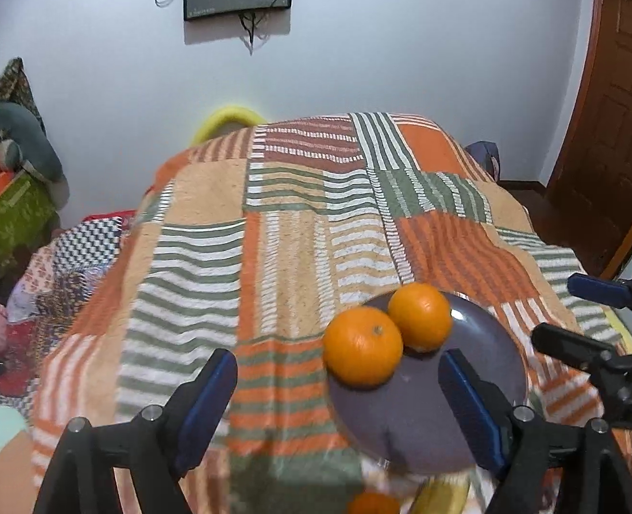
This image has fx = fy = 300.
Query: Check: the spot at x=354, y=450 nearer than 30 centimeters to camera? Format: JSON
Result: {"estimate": true}
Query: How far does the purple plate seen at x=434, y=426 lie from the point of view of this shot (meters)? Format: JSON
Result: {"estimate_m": 0.204}
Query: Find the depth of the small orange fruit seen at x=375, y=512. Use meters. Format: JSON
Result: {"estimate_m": 0.137}
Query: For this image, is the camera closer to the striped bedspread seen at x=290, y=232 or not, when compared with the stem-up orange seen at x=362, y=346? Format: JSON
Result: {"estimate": false}
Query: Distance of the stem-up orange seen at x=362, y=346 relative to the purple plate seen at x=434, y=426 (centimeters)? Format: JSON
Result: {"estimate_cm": 9.7}
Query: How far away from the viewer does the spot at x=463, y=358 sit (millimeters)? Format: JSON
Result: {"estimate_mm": 97}
